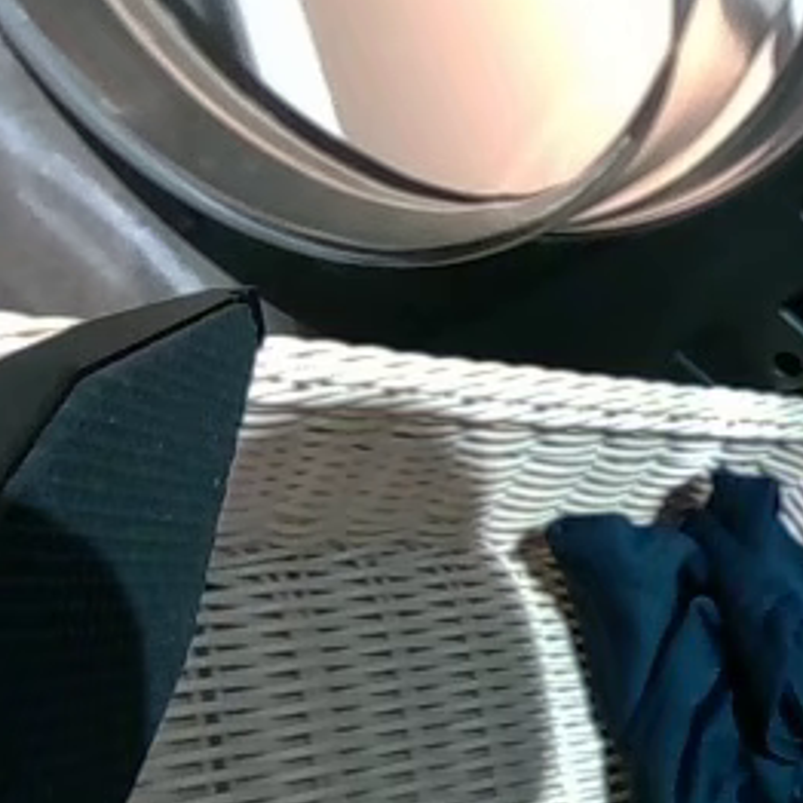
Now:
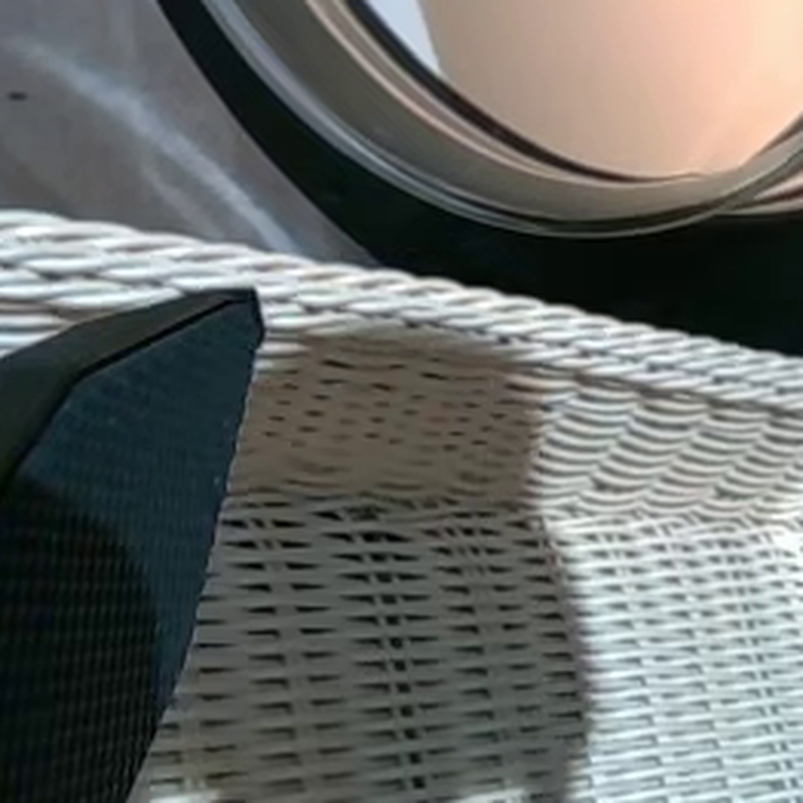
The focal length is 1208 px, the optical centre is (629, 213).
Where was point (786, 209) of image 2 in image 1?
[617, 226]
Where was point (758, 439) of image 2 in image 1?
[587, 458]
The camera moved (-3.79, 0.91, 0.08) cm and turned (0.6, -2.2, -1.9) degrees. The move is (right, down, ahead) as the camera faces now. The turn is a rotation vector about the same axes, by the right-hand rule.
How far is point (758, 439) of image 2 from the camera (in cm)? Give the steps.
In image 1: (587, 458)
Lens distortion: small
Without the rotation = (587, 458) rotated by (-0.6, 2.2, 1.9) degrees = (625, 470)
Shift in x = 625 - 758 = -133 px
Pixels from centre = 625 - 629 = -4 px
Depth = (focal length * move right - pixels from centre * move ahead) / shift = (1208 * (-3.79) - (-4) * 0.08) / (-133) = (-4578.32 - (-0.32)) / (-133) = -4578 / (-133) = 34.4 cm
